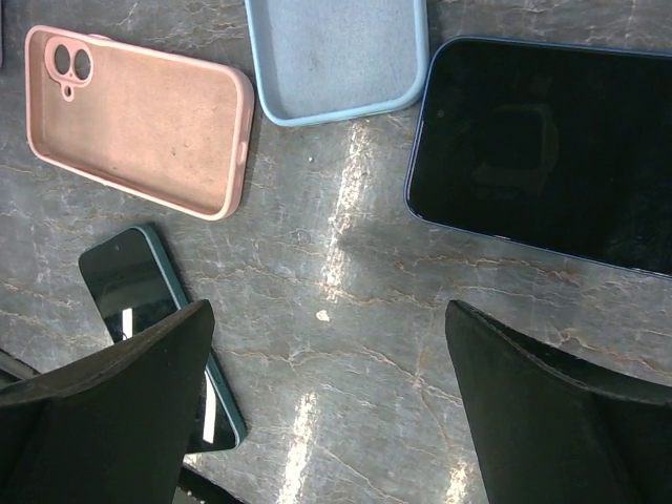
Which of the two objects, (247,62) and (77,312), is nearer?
(247,62)

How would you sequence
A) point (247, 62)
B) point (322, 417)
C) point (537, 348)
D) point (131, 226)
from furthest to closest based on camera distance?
point (131, 226) → point (322, 417) → point (247, 62) → point (537, 348)

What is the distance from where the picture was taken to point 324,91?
0.18m

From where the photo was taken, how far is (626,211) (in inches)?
5.58

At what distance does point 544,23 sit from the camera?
5.79 inches

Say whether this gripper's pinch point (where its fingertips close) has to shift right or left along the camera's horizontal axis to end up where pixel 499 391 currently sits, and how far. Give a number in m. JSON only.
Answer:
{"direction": "right", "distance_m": 0.043}

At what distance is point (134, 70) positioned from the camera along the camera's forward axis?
222 mm

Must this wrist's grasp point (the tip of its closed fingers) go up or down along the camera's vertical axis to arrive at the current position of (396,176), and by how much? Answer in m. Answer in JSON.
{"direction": "up", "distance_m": 0.054}

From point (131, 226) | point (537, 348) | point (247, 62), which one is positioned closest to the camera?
point (537, 348)

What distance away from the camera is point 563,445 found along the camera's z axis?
0.07 meters

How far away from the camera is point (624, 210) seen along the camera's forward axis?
0.466 feet

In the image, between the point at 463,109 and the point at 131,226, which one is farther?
the point at 131,226

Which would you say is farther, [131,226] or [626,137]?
[131,226]

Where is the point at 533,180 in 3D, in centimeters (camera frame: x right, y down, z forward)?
(7.3, -2.7, 15.0)

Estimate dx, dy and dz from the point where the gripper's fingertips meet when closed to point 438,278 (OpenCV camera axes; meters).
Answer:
(0.048, -0.009, 0.034)

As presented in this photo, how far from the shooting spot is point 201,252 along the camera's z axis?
0.23m

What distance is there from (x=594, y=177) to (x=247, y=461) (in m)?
0.24

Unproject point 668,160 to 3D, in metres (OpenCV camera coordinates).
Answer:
(0.110, -0.031, 0.134)

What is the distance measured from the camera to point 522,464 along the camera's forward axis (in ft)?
0.30

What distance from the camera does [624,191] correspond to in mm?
141

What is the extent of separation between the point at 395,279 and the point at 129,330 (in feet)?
0.57

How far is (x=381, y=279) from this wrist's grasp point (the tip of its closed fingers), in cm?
5.1

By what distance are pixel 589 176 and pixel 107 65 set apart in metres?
0.25

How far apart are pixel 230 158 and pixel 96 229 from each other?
11.8 cm

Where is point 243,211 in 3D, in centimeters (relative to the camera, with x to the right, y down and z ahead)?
(-4.8, -2.2, 21.5)

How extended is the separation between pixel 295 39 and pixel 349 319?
0.435ft

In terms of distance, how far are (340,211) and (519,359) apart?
0.12 meters
